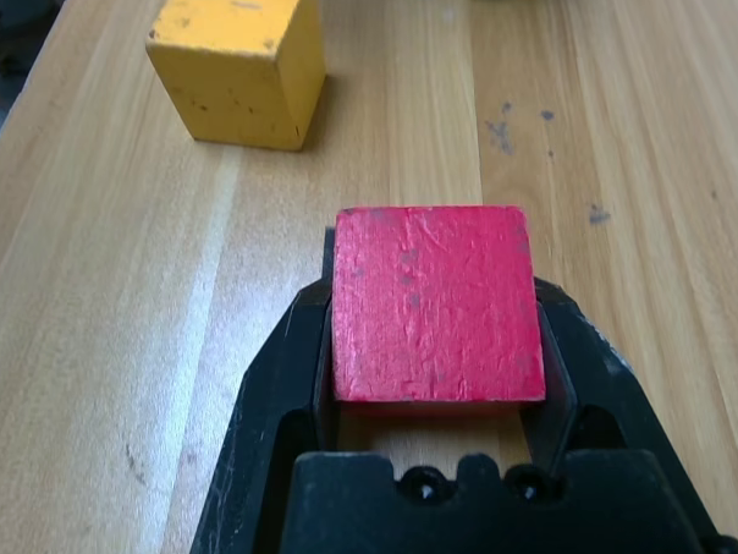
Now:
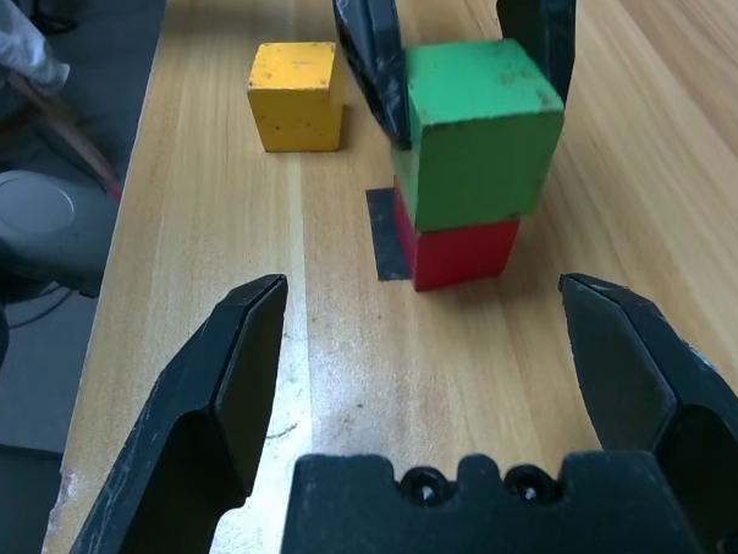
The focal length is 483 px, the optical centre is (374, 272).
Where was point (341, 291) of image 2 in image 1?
hidden
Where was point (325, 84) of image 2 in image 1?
[271, 49]
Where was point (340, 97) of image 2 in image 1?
[317, 64]
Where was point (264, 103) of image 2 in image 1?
[175, 68]
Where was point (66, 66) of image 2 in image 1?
out of view
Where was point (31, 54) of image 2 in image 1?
out of view
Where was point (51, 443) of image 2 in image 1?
hidden
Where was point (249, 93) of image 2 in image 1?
[150, 50]
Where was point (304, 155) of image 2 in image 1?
[249, 154]
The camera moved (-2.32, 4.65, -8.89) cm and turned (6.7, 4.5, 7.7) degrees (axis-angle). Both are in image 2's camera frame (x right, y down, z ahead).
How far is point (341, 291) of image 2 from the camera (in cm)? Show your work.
Match in image 1: hidden, so can't triangulate
Depth by eye ≈ 20.7 cm
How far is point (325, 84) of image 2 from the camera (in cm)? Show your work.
Match in image 1: (271, 49)
Lens distortion: small
Without the rotation = (271, 49) rotated by (-6.7, -4.5, -7.7) degrees = (211, 128)
Disparity in x = 211 - 325 = -114 px
Pixels from centre = 211 - 374 = -163 px
Depth = (focal length * move right - pixels from centre * move ahead) / disparity = (483 * (-2.32) - (-163) * (-8.89)) / (-114) = (-1120.56 - 1449.07) / (-114) = -2569.63 / (-114) = 22.5 cm
